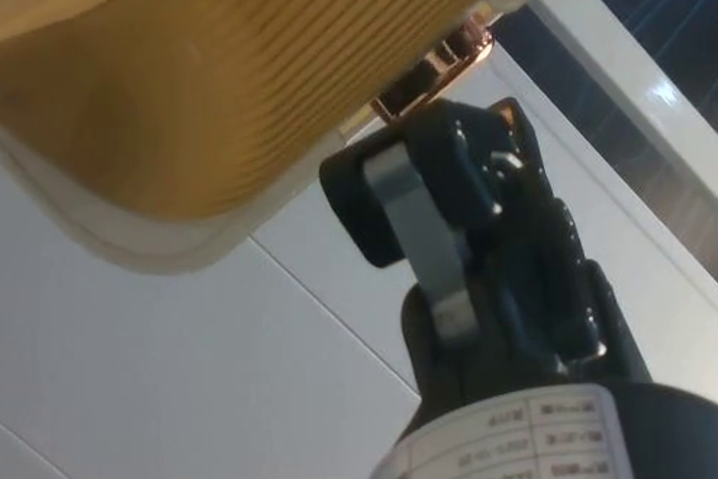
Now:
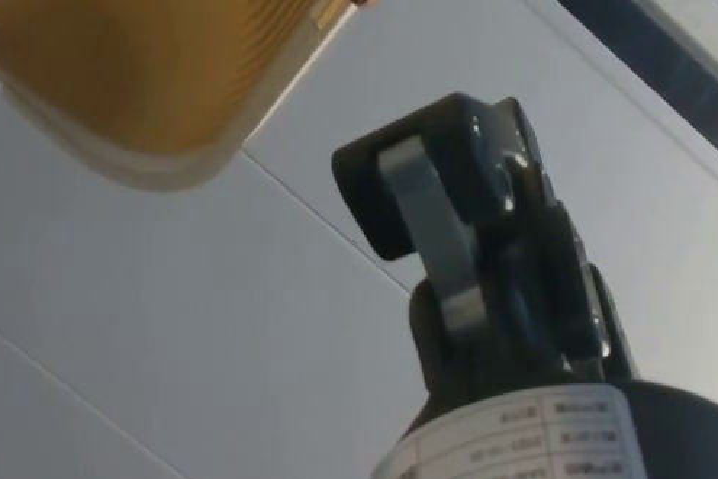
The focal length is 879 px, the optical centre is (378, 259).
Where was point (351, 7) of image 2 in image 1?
[377, 120]
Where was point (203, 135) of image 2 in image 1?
[209, 212]
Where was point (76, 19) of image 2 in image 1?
[75, 74]
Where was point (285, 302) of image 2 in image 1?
[204, 313]
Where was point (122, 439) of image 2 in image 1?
[22, 442]
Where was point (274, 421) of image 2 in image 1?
[184, 432]
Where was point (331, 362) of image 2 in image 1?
[247, 375]
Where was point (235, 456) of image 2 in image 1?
[141, 465]
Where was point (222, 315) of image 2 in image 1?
[138, 322]
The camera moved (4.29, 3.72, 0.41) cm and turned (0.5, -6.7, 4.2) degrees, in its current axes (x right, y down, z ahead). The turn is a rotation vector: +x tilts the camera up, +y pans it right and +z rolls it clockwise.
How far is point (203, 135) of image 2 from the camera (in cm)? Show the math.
Same point in image 1: (209, 212)
Lens distortion: small
Corrected for the turn = (209, 212) rotated by (-0.5, 6.7, -4.2) degrees = (311, 229)
Disparity in x = 311 − 203 = 108 px
Pixels from centre = 311 − 378 = -67 px
Depth = (focal length × move right − pixels from centre × move ahead) ÷ disparity = (879 × 4.29 − (-67) × 0.41) ÷ 108 = (3770.91 − (-27.47)) ÷ 108 = 3798.38 ÷ 108 = 35.2 cm
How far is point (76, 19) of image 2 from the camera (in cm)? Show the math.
Same point in image 1: (75, 74)
Lens distortion: small
Corrected for the turn = (75, 74) rotated by (-0.5, 6.7, -4.2) degrees = (175, 106)
Disparity in x = 175 − 76 = 99 px
Pixels from centre = 175 − 378 = -203 px
Depth = (focal length × move right − pixels from centre × move ahead) ÷ disparity = (879 × 4.29 − (-203) × 0.41) ÷ 99 = (3770.91 − (-83.23)) ÷ 99 = 3854.14 ÷ 99 = 38.9 cm
